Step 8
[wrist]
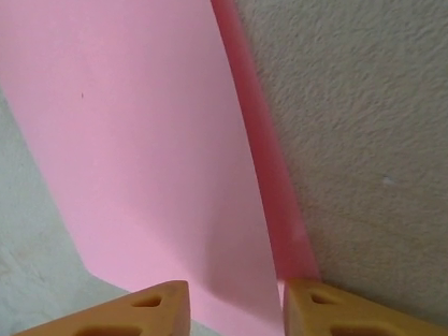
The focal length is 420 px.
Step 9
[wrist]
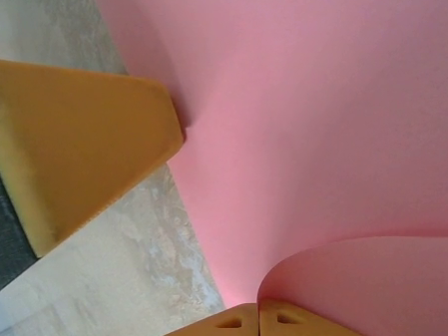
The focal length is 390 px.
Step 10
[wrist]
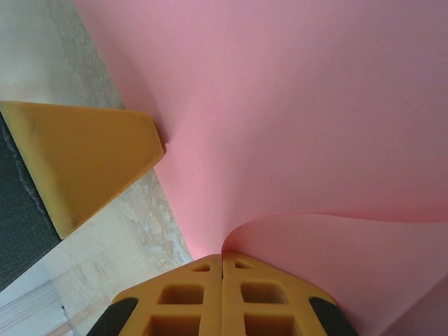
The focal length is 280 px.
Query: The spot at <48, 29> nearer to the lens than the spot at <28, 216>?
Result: No.
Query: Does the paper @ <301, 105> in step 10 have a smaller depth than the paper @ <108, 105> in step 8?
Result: Yes.
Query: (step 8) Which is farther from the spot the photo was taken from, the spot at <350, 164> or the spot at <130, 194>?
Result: The spot at <130, 194>.
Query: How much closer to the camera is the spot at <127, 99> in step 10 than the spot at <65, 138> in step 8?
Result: 0.024 m.
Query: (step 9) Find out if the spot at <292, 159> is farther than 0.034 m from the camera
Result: Yes.
